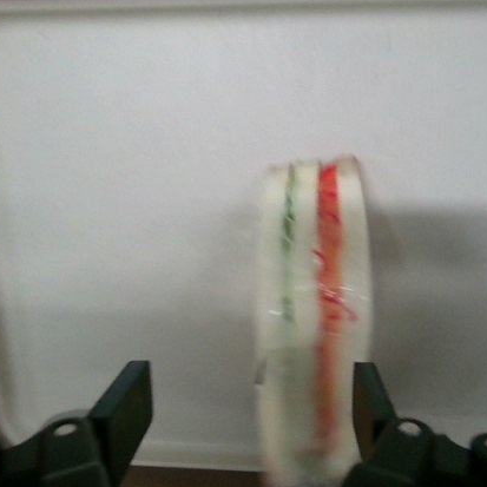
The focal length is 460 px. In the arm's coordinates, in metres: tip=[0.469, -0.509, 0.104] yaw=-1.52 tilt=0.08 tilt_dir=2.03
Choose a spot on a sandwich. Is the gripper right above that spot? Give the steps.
Sandwich: pixel (315, 320)
Where the gripper would land: (264, 343)
Gap right in the picture ≈ 0.021 m
Gap up in the picture ≈ 0.010 m
Picture right, in the arm's axes = (cos(yaw), sin(yaw)) = (cos(-1.52), sin(-1.52)) = (0.051, -0.999)
Picture up, in the arm's axes = (-sin(yaw), cos(yaw)) = (0.999, 0.051)
Move = gap right · picture right + gap up · picture up = 0.021 · (0.051, -0.999) + 0.010 · (0.999, 0.051) = (0.011, -0.020) m
New position = tip + move = (0.469, -0.509) + (0.011, -0.020) = (0.480, -0.529) m
Distance to move = √(0.011² + (-0.020)²) = 0.023 m
Lined up (within 0.02 m)? 0.023 ≥ 0.02, so no
